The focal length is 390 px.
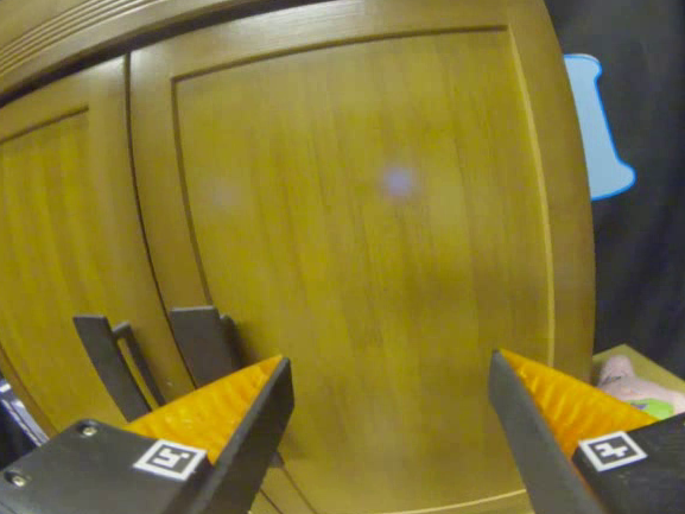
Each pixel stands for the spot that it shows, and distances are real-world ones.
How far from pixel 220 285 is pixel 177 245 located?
0.039m

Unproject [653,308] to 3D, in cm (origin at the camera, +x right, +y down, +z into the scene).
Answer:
(67.0, 15.9, 63.3)

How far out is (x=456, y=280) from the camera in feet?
0.730

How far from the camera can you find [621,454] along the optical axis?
64mm

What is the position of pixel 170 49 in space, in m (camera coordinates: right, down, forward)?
(-0.116, -0.143, 0.193)

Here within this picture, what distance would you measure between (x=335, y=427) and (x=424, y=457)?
79mm

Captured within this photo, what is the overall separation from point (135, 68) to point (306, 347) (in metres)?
0.233

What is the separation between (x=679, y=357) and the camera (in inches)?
26.42

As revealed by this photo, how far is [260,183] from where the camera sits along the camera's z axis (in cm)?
21.3

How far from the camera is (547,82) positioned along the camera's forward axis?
0.186m

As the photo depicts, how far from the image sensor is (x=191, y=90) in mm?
200

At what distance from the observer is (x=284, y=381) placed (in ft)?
0.489

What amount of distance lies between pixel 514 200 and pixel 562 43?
1.958ft

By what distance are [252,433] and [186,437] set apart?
21 millimetres

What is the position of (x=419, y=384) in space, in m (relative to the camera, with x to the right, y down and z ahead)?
(0.049, 0.098, 0.241)

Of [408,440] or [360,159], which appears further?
[408,440]

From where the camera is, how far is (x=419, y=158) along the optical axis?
20.5cm

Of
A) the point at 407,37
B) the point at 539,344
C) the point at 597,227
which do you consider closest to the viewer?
the point at 407,37

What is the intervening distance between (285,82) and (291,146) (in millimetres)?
44

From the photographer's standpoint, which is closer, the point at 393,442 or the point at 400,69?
the point at 400,69

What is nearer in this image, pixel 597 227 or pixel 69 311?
pixel 69 311

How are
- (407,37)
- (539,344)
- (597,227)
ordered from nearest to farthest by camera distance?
(407,37)
(539,344)
(597,227)

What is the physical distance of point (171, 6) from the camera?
17.7 cm
